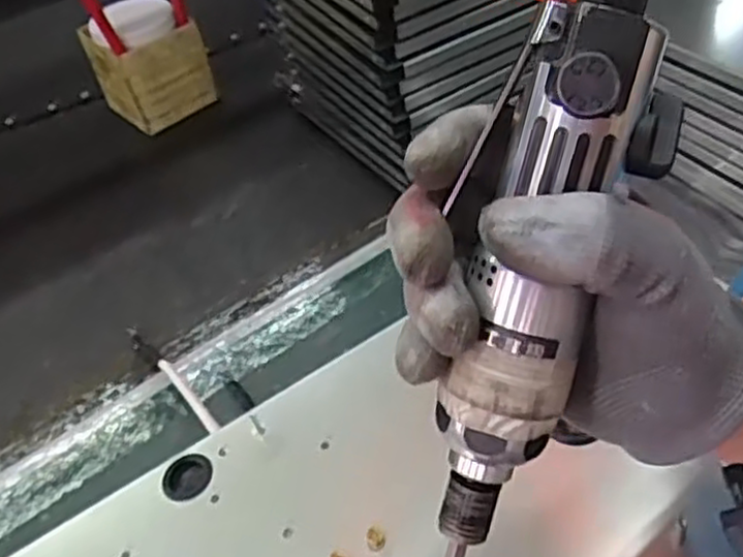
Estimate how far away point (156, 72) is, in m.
0.91
